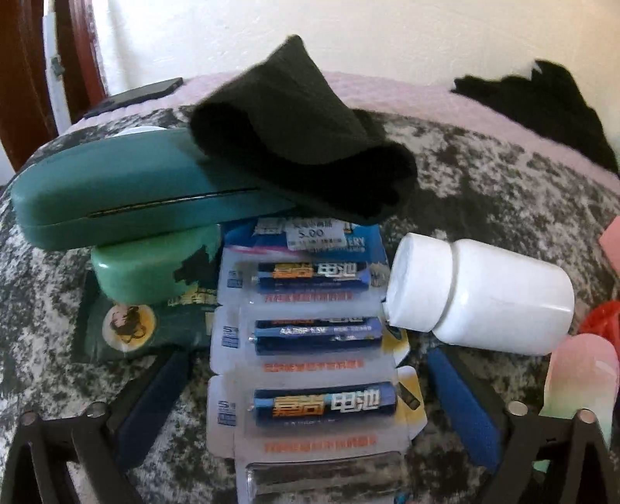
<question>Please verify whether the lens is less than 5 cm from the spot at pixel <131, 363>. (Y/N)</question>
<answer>N.</answer>
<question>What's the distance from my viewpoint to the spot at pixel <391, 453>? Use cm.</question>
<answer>6.8 cm.</answer>
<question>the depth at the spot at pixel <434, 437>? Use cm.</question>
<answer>7.3 cm.</answer>
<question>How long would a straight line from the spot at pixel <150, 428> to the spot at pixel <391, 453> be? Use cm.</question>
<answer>8.9 cm.</answer>
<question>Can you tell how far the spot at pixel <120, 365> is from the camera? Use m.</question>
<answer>0.088 m.</answer>
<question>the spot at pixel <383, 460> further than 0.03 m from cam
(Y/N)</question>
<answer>Y.</answer>
